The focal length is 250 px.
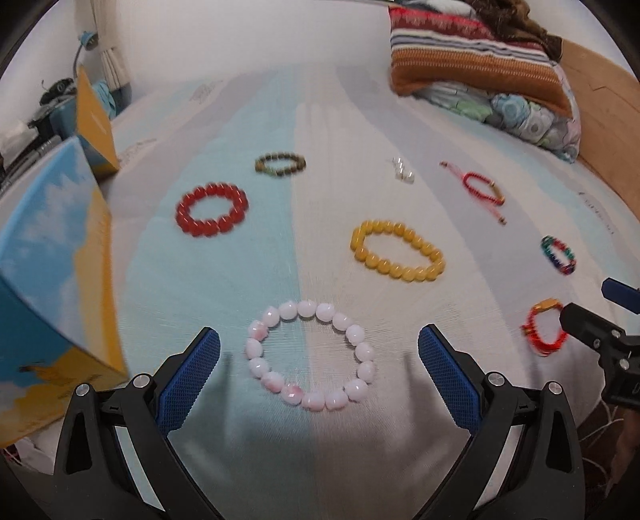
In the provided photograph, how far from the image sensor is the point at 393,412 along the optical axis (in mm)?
112

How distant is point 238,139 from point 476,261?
0.377 meters

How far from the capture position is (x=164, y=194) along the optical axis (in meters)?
0.244

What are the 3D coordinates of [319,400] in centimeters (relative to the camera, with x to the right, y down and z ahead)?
(0.0, 7.2, 11.5)

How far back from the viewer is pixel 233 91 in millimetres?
674

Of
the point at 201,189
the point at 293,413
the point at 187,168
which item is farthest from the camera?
the point at 187,168

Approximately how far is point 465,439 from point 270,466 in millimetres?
110

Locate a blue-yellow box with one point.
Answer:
(52, 288)

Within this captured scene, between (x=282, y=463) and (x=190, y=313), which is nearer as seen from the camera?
(x=282, y=463)

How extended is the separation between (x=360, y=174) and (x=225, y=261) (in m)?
0.172

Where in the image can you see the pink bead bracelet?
(311, 356)

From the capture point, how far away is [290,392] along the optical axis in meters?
0.117

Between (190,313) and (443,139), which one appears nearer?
(190,313)

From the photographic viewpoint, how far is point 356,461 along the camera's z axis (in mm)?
95

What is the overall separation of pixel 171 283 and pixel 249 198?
11.1 cm

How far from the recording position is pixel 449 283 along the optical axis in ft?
0.547

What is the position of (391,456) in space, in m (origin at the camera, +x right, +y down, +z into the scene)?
(0.038, 0.102, 0.095)

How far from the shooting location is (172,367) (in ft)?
0.241

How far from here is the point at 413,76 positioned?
23.63 inches
